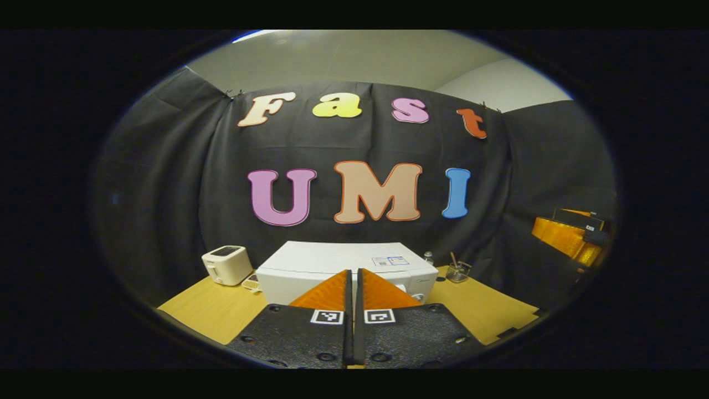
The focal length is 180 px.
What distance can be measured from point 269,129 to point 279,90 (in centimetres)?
26.1

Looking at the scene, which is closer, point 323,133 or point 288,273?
point 288,273

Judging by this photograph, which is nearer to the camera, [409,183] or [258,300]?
[258,300]

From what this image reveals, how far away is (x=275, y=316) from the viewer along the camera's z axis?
63 mm

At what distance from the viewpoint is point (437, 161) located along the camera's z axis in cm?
70.8

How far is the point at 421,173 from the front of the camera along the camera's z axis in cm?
70.7

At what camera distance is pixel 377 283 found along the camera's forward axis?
4.57 inches

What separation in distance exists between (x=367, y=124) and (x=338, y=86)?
28.1 centimetres

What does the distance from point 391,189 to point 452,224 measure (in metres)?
0.353

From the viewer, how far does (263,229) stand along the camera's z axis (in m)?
0.674

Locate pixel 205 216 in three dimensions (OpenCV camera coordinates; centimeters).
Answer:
(-72.1, 7.8, 63.5)

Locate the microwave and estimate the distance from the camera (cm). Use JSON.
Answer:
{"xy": [332, 263], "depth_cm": 40.6}

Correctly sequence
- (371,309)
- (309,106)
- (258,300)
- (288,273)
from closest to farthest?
(371,309), (288,273), (258,300), (309,106)

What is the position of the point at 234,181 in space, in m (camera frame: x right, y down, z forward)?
(-0.532, -0.108, 0.655)

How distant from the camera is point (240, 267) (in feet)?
1.838

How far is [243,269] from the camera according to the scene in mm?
589

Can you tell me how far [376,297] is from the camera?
9.5 centimetres

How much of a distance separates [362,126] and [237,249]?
78.6cm
